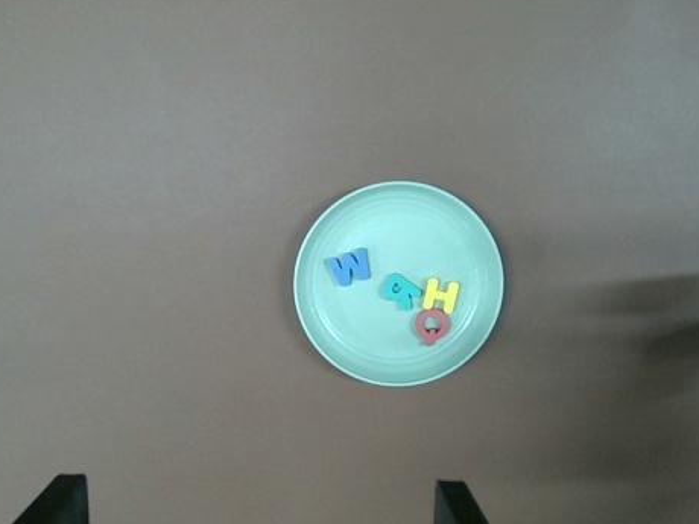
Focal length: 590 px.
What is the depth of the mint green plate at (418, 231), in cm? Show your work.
True span ~ 19.9 cm
Edges: (294, 283), (502, 283)
Span in the image = 502 - 294 = 208 px
Distance from the camera = focal length * true span / span in the image = 590 * 19.9 / 208 = 56.4 cm
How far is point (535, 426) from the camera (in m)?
0.603
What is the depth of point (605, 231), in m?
0.565
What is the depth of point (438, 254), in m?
0.578
